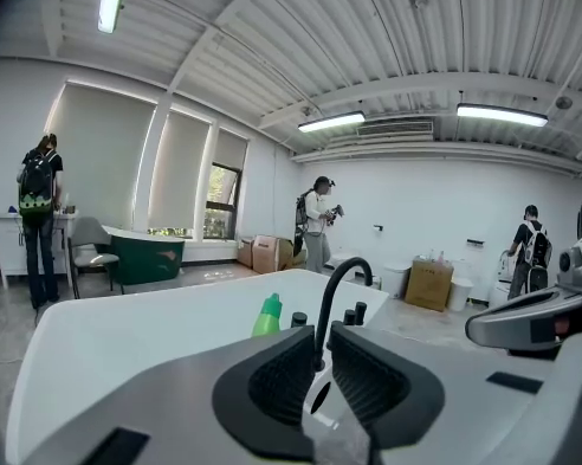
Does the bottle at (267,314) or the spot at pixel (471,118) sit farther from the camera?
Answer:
spot at pixel (471,118)
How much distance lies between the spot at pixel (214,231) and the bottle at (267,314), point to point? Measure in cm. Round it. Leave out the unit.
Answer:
350
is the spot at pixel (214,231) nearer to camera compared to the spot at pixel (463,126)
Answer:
no
